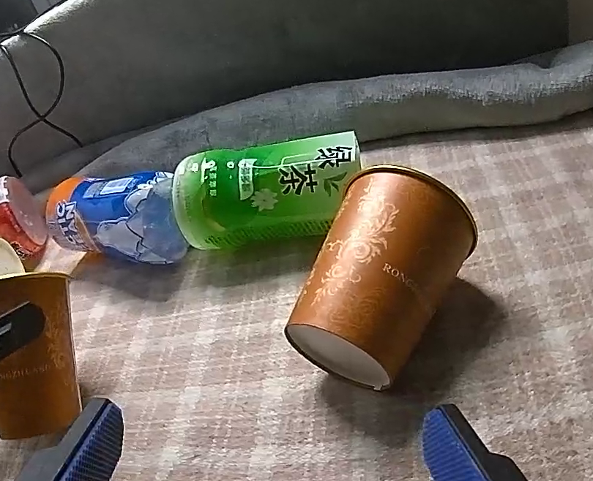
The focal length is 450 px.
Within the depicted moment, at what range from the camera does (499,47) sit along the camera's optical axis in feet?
1.102

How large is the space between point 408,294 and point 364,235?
0.100 feet

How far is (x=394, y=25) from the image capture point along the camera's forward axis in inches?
13.21

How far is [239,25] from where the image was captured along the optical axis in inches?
13.49

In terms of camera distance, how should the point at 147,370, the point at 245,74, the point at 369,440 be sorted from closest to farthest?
the point at 369,440
the point at 147,370
the point at 245,74

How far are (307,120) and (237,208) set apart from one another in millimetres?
119

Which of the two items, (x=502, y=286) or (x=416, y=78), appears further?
(x=416, y=78)

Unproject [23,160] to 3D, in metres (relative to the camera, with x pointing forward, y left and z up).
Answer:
(0.433, 0.302, 0.097)

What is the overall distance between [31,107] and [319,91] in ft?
0.898

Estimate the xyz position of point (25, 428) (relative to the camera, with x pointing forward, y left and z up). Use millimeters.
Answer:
(180, 135, -91)

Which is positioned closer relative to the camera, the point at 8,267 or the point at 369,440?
the point at 369,440

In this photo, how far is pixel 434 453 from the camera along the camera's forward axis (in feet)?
0.340

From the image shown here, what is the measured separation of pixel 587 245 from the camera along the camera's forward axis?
0.216 meters

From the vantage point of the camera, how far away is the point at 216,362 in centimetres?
23.3

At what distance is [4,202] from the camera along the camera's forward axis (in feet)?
1.114

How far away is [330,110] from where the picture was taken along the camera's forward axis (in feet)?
1.103

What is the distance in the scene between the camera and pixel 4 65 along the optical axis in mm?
358

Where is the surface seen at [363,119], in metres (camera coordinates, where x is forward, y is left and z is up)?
(0.333, -0.051, 0.093)

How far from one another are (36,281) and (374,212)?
164 millimetres

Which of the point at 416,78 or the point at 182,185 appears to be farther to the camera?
the point at 416,78

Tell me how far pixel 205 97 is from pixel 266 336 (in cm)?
24.4

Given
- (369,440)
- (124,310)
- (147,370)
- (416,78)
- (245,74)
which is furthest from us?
(245,74)

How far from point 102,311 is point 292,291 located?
0.142m
